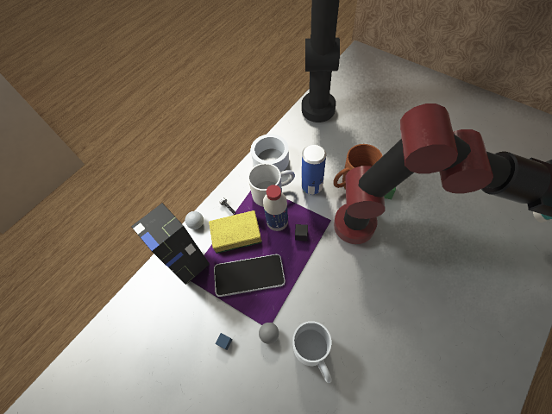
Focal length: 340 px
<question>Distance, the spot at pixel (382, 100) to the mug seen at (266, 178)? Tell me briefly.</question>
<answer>0.426 m</answer>
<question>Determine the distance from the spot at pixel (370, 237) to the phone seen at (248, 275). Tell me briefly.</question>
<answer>Roughly 0.283 m.</answer>
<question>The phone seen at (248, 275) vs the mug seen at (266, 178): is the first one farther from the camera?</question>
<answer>No</answer>
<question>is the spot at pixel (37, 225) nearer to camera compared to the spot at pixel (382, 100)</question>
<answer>No</answer>
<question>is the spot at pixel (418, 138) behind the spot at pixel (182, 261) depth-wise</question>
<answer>No</answer>
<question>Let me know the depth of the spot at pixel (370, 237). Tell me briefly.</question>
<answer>Approximately 0.761 m.</answer>
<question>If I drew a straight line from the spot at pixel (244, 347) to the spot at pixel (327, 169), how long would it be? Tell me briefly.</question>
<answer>Straight line: 0.466 m.</answer>
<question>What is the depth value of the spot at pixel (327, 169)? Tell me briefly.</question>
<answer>About 0.874 m from the camera.</answer>
